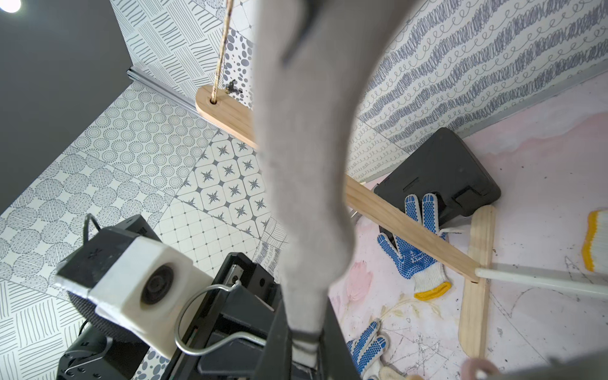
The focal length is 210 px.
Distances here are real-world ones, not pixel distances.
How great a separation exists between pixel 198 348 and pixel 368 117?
594mm

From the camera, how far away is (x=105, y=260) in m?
0.096

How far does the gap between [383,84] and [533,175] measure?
0.316 m

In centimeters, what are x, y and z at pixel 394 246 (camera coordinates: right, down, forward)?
(19.9, 11.6, 47.7)

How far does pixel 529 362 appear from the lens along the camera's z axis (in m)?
0.268

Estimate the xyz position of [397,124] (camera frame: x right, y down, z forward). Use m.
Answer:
(0.252, -0.166, 0.581)

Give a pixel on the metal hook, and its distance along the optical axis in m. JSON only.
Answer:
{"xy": [232, 337], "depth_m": 0.132}

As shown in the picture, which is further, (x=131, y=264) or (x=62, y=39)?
(x=62, y=39)

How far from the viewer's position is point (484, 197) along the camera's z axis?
37.0 cm

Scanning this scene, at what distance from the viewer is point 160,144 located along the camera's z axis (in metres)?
0.765

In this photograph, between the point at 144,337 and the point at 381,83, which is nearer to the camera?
the point at 144,337

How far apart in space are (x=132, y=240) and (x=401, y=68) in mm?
530

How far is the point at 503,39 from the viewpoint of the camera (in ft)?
1.179

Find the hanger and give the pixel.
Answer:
(406, 223)

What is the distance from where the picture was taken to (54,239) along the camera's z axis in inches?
23.30

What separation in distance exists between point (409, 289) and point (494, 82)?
0.419 metres

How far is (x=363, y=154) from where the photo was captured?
2.414 feet

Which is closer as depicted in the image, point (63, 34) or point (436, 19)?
point (436, 19)

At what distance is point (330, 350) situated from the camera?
65 millimetres
